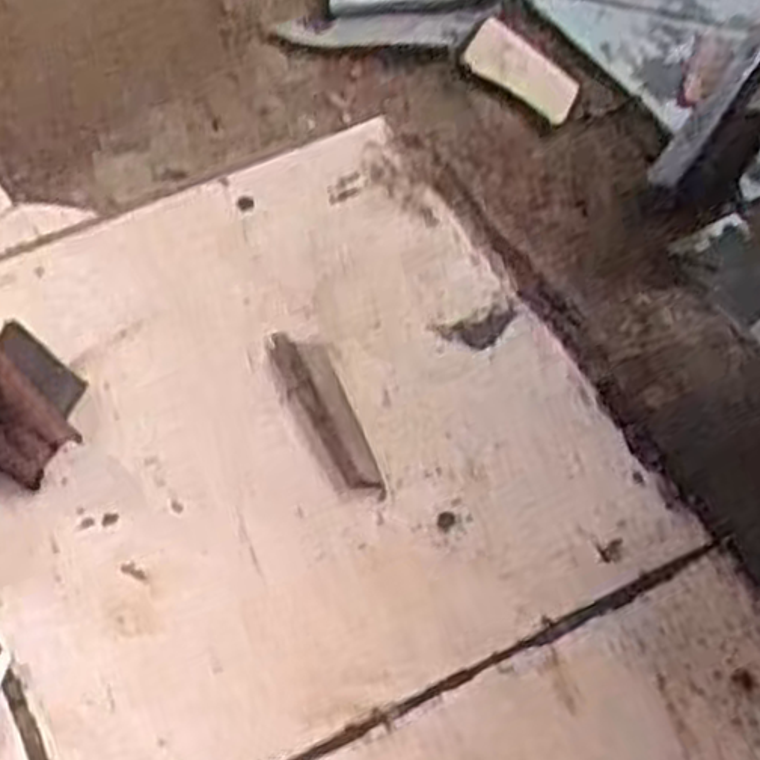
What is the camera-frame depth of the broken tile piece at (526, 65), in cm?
90.4
